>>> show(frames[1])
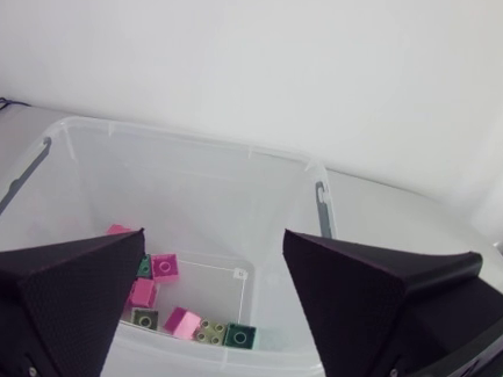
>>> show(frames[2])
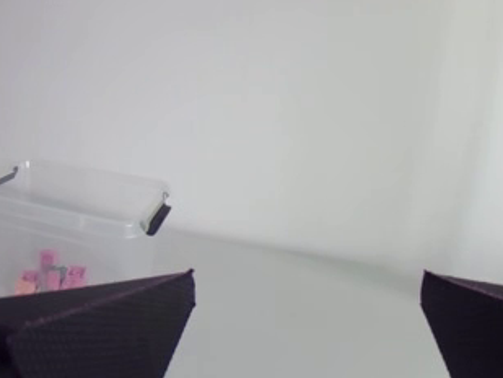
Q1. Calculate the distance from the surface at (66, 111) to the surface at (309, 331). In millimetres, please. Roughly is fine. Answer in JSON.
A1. {"answer_mm": 724}

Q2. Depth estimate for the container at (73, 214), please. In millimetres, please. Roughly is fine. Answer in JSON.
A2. {"answer_mm": 391}

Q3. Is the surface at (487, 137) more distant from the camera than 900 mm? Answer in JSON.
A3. {"answer": false}

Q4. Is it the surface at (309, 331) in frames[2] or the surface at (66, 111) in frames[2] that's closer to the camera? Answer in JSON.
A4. {"answer": "surface at (309, 331) in frames[2]"}

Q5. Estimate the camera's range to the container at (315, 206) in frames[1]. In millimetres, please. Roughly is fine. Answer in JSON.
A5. {"answer_mm": 227}

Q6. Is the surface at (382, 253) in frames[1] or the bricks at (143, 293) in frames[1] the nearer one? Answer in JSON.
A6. {"answer": "surface at (382, 253) in frames[1]"}

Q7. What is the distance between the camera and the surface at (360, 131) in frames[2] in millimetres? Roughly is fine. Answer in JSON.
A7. {"answer_mm": 738}

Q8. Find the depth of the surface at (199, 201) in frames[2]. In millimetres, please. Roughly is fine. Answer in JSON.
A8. {"answer_mm": 822}

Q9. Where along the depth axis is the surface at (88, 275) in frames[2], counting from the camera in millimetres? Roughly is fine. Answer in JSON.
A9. {"answer_mm": 429}

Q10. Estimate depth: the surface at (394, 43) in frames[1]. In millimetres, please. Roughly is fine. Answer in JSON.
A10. {"answer_mm": 346}

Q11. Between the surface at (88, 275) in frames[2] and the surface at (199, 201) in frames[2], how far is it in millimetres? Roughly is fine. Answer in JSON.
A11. {"answer_mm": 411}

